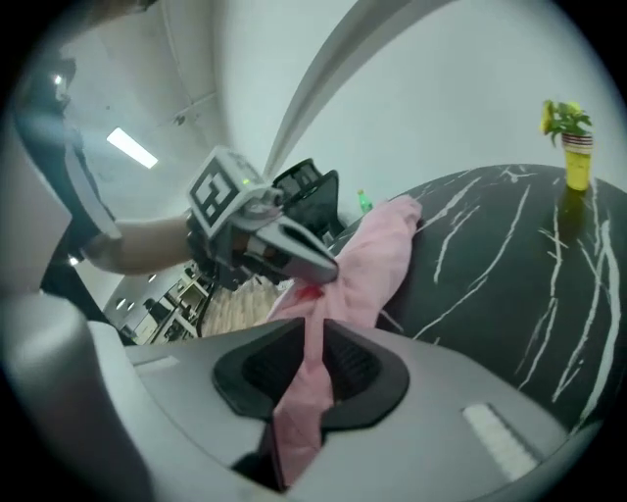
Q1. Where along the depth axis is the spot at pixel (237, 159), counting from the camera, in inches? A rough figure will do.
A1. Roughly 5 in.

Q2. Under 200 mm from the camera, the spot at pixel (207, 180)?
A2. Yes.

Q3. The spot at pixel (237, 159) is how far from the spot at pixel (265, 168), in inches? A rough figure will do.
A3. Roughly 93 in.

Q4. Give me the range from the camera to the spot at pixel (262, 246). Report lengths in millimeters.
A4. Roughly 146 mm.

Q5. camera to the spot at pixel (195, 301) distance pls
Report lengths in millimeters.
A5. Roughly 3531 mm.

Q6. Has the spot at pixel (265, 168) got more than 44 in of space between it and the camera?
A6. Yes.

